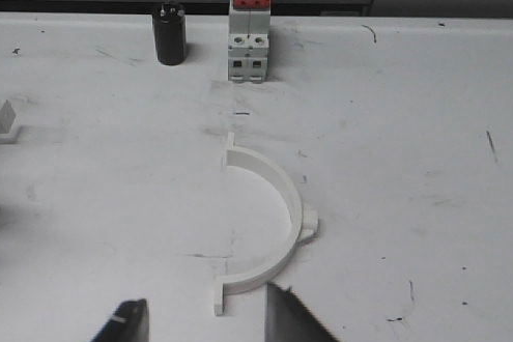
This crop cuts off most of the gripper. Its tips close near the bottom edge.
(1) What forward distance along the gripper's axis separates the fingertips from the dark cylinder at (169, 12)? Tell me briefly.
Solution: Still 38.7 cm.
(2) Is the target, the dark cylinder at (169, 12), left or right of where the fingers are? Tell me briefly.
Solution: left
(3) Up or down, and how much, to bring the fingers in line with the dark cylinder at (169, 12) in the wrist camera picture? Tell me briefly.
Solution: Roughly 6.3 cm up.
